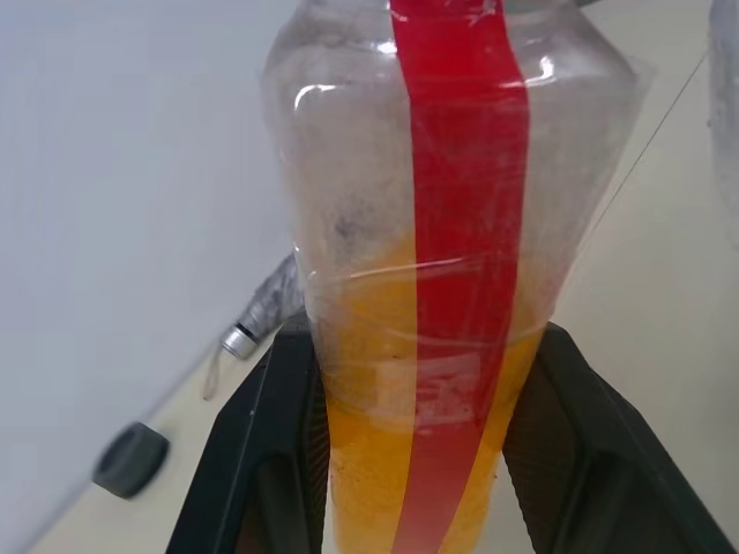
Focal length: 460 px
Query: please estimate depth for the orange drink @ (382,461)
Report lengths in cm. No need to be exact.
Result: about 7 cm
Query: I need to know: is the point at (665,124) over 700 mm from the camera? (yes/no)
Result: no
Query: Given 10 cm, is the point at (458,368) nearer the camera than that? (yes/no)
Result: yes
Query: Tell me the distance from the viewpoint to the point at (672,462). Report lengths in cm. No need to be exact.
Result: about 6 cm
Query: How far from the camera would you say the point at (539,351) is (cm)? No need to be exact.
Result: about 7 cm
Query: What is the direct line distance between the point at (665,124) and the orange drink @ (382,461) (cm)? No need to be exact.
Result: about 36 cm
